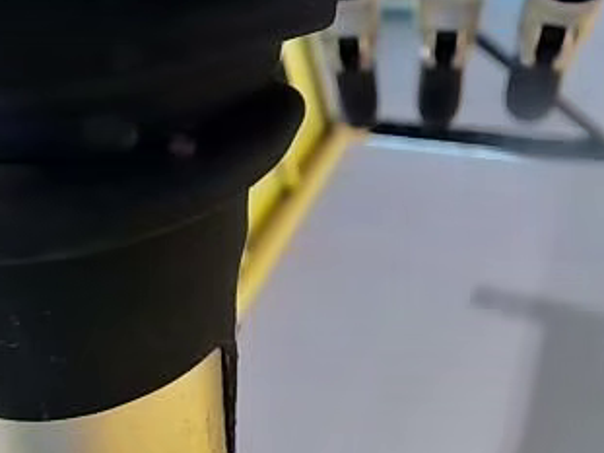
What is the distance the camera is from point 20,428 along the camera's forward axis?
7.4cm

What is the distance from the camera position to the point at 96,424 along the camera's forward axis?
73 millimetres

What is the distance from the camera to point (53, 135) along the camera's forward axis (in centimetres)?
5.6

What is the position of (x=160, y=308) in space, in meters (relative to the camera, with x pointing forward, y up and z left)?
(0.068, -0.009, 0.015)

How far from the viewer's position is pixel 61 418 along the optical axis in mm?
73

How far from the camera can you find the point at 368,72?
15.2 centimetres

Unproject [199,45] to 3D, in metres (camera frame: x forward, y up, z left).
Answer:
(0.056, 0.017, 0.010)

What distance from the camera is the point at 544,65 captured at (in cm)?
14.4

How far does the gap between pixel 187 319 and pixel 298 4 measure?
1.51 inches

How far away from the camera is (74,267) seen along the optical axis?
6.3 centimetres

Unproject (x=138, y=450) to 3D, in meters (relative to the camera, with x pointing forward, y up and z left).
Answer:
(0.076, -0.027, 0.019)

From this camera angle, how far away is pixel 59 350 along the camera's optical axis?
0.223 ft

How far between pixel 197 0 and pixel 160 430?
0.168ft

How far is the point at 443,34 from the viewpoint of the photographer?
151mm

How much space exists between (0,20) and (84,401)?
4.3cm
